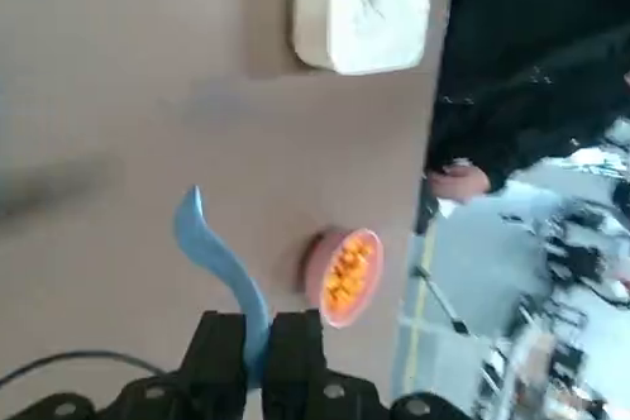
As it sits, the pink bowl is 44 mm tall.
